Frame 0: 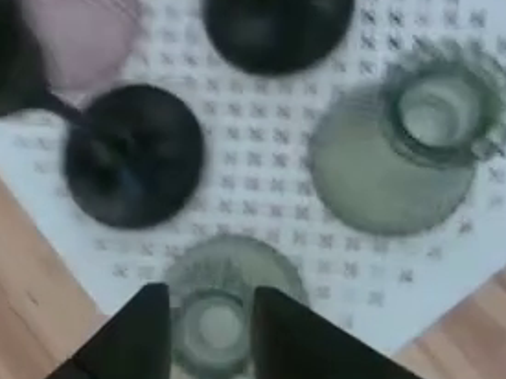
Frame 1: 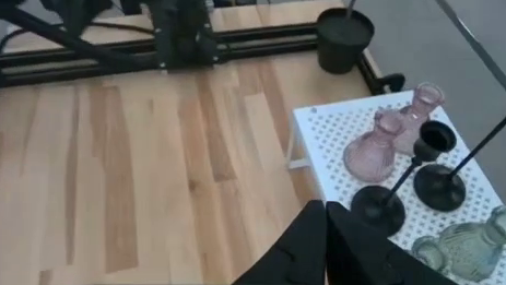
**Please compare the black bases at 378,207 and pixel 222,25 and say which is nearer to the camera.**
The black bases at 378,207 is closest.

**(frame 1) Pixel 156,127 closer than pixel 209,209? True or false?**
False.

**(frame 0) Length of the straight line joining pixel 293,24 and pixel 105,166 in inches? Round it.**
~4 inches

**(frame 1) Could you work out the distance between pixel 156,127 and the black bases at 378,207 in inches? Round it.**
About 18 inches apart.

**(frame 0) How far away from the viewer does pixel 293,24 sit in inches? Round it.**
That's 10 inches.

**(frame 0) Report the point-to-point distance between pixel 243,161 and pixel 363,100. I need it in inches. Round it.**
About 2 inches.

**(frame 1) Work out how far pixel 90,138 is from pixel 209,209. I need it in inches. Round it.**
About 10 inches apart.

